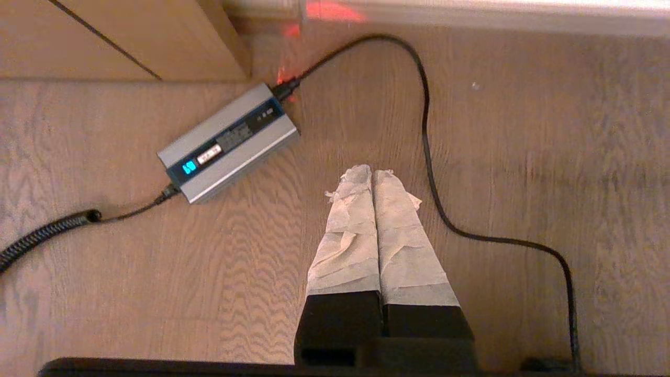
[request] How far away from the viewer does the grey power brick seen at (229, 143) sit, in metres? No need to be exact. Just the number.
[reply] 0.57
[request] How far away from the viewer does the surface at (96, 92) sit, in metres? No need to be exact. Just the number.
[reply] 0.63
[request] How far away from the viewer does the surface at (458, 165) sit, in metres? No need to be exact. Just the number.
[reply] 0.62
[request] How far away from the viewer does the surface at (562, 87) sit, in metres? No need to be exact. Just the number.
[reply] 0.63
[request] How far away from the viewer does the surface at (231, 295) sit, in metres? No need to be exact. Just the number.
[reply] 0.61
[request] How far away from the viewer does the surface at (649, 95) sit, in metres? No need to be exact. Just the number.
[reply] 0.63
